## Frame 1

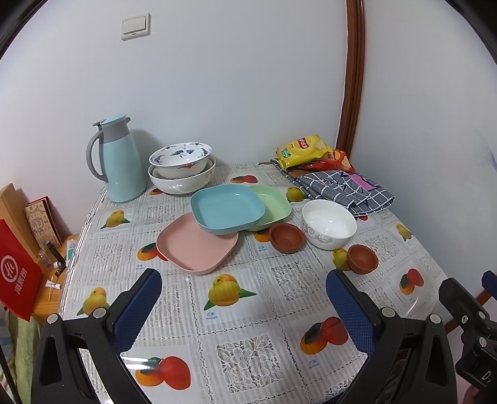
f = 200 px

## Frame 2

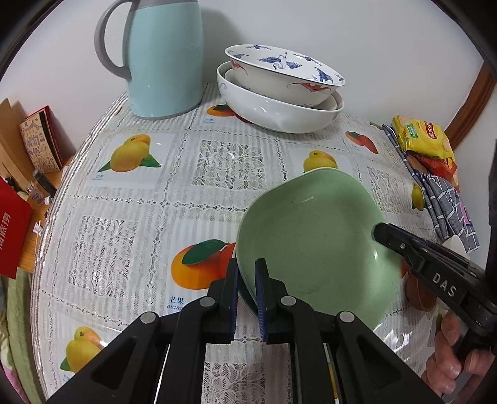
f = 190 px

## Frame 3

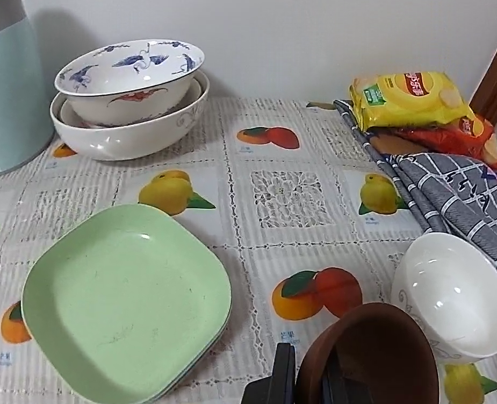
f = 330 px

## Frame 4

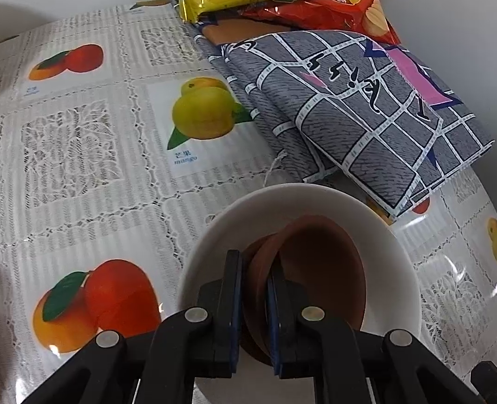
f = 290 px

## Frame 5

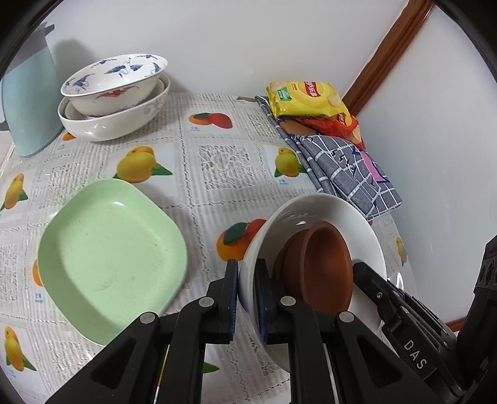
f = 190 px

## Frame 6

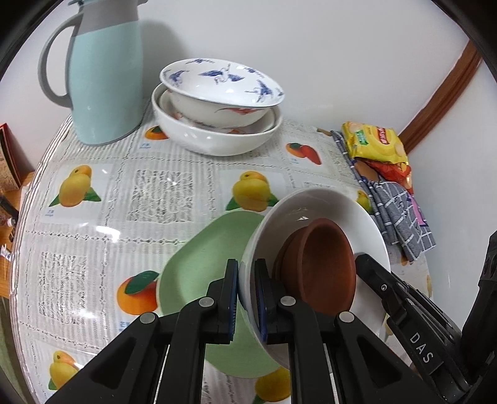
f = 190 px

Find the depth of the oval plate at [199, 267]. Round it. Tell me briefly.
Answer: Around 17cm.
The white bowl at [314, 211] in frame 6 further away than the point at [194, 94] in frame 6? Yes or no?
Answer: No
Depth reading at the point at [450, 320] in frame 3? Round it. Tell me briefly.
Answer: Looks like 26cm.
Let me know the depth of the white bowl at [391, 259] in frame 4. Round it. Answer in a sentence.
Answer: I'd say 14cm.
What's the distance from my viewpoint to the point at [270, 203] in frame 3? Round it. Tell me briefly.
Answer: Close to 35cm.
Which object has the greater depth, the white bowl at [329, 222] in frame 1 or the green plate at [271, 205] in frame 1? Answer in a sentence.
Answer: The green plate is farther.
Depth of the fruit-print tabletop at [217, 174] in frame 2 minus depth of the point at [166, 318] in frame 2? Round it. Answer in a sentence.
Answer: The fruit-print tabletop at [217, 174] in frame 2 is farther by 14cm.
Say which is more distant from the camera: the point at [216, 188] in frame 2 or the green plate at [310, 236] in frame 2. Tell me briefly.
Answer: Farther: the point at [216, 188] in frame 2
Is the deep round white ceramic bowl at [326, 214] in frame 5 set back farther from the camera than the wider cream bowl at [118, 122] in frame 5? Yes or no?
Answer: No
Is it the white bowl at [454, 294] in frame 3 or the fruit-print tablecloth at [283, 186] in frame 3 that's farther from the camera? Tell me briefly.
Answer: The fruit-print tablecloth.
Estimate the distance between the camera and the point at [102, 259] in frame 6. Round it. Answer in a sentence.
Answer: That's 16cm.
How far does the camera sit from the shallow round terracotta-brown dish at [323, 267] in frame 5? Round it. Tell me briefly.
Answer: Roughly 13cm from the viewpoint.
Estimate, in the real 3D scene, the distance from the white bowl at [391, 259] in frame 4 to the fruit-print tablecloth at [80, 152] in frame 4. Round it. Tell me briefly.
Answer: Around 22cm.
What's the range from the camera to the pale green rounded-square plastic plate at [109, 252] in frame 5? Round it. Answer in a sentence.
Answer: I'd estimate 16cm.
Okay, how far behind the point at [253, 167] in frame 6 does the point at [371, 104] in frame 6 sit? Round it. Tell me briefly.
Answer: 10cm, approximately.
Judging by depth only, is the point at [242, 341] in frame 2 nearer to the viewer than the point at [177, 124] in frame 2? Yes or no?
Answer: Yes
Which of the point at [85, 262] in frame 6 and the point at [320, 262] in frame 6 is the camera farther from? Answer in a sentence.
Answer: The point at [85, 262] in frame 6 is the more distant one.
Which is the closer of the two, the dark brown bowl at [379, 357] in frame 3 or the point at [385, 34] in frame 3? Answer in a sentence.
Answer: The dark brown bowl at [379, 357] in frame 3 is in front.
